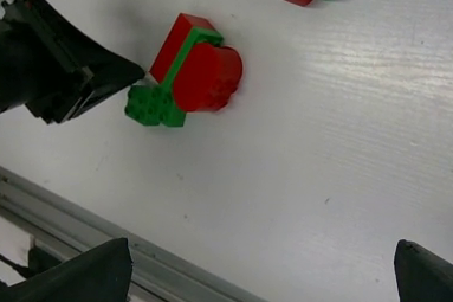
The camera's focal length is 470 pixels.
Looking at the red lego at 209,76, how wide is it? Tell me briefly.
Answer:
Somewhere near 5.0 centimeters.
